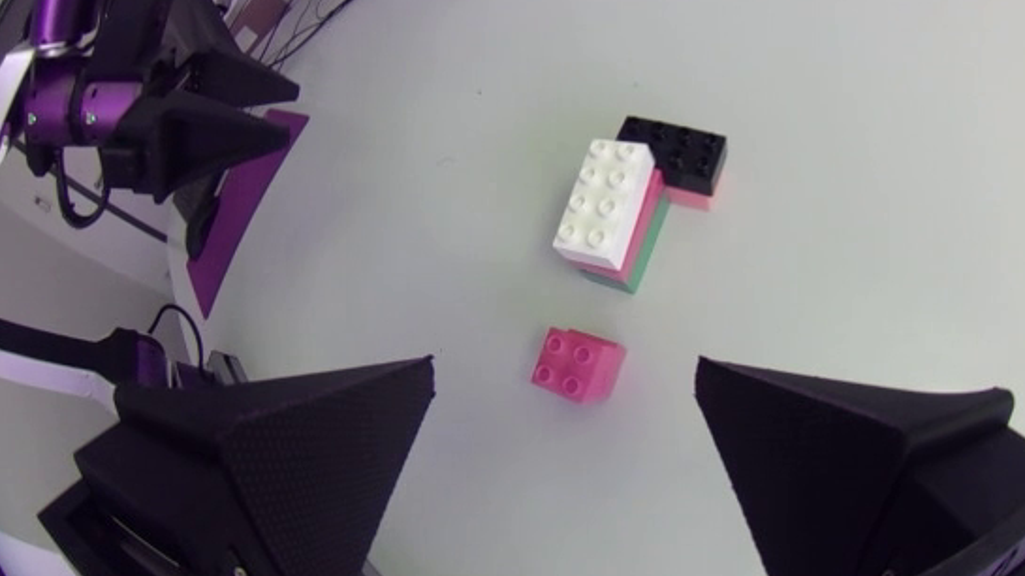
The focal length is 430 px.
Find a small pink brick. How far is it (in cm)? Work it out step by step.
Location: (576, 371)
Edge pixels: (567, 398), (587, 336)
Size in pixels = √((587 - 567)² + (398 - 336)²) = 65 px
Physical size ≈ 3.3 cm
Depth = focal length · physical size / size in pixels = 430 · 3.3 / 65 = 21.8 cm
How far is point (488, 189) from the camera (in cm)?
32.7
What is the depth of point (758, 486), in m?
0.076
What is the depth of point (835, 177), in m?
0.229
